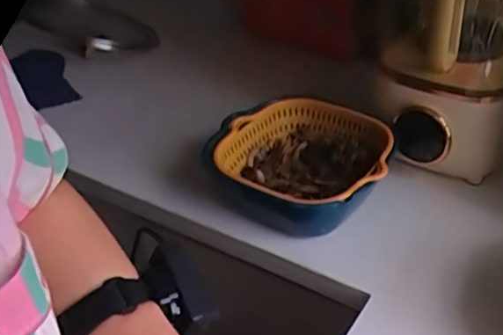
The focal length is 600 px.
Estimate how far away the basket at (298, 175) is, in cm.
86.9
